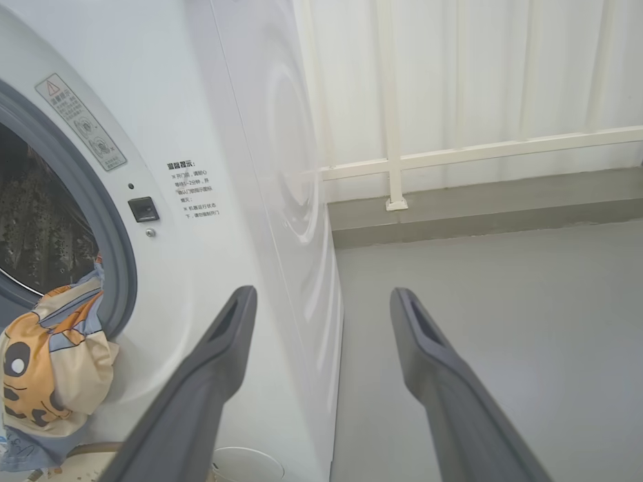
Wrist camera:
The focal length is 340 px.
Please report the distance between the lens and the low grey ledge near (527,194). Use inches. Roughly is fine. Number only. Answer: 38
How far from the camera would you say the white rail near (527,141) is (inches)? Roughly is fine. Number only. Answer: 36
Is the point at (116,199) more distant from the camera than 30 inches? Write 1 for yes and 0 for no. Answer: 0
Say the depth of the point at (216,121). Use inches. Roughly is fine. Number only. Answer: 9
